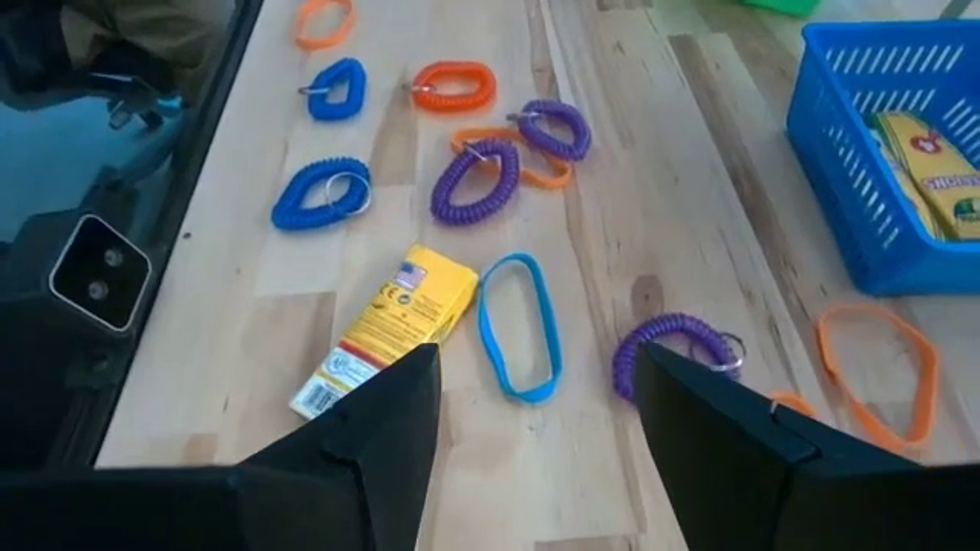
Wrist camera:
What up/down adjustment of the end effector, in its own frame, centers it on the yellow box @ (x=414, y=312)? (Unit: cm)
down 4.1
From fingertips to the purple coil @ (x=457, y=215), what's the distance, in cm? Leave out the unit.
16.8
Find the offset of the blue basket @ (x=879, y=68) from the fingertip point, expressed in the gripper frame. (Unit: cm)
right 20.6; up 6.8; forward 21.0
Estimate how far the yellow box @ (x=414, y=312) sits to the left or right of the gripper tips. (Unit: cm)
left 5.0
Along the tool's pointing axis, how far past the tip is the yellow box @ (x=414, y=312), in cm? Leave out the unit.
11.1
